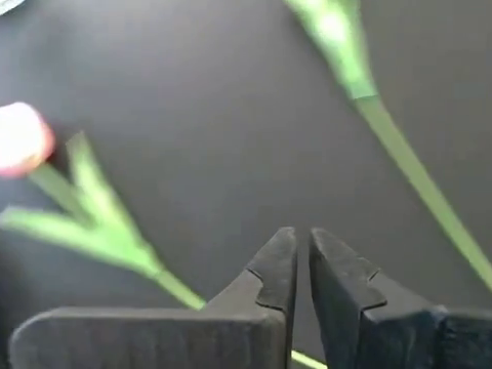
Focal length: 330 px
Prompt: Is the fingertip distance to the pink tulip shorter than 0.5 metres?
A: Yes
B: No
Response: A

Prompt: Which way should the end effector shift to line up with the green stem seen at 48,178, left or right?
A: right
B: left
Response: B

